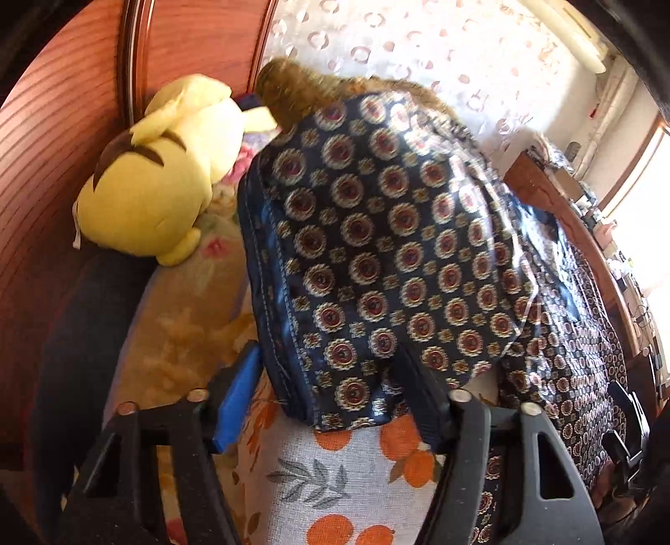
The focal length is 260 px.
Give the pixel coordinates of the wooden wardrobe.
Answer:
[50,138]

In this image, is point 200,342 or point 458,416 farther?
point 200,342

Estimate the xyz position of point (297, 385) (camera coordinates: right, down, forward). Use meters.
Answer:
(-0.012, 0.040, 0.091)

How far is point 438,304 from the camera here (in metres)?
0.11

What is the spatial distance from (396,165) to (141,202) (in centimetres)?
34.3

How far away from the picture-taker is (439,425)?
0.06 metres

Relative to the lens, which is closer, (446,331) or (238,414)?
(238,414)

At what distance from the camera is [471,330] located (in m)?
0.10

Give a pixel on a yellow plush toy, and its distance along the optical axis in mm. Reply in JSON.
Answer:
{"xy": [155, 185], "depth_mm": 284}

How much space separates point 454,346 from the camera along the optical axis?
10.3 centimetres

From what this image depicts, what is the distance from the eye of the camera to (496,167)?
5.521 ft

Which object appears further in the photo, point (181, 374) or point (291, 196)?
point (181, 374)

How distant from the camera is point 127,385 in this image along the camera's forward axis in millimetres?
206

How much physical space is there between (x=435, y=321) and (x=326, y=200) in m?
0.07

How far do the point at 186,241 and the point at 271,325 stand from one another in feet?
0.95

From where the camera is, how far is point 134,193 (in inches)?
10.28

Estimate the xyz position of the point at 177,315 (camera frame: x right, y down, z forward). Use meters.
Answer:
(-0.186, 0.043, 0.278)

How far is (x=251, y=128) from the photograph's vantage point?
1.585 feet

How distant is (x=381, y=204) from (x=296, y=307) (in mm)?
53

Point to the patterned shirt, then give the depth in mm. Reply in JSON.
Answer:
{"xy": [390, 235], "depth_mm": 101}
